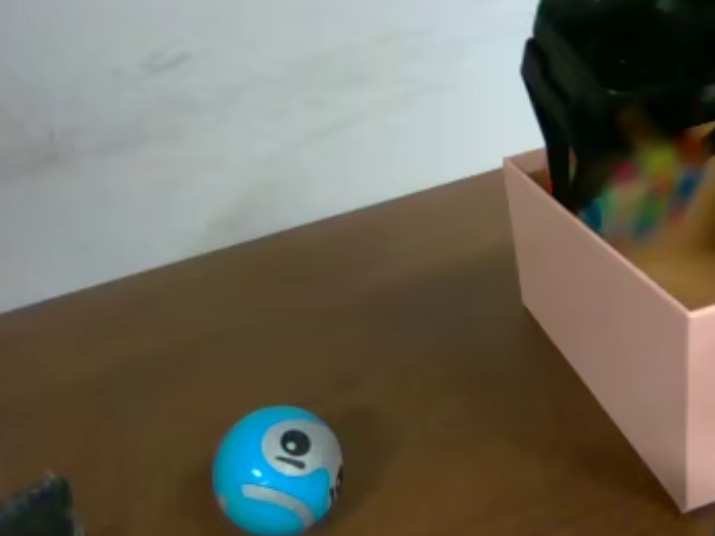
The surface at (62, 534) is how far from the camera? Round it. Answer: about 9 centimeters
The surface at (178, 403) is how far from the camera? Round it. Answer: about 44 centimeters
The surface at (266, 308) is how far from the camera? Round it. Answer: about 51 centimeters
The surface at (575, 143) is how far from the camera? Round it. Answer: about 29 centimeters
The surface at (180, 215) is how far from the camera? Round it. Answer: about 61 centimeters
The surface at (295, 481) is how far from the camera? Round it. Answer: about 29 centimeters
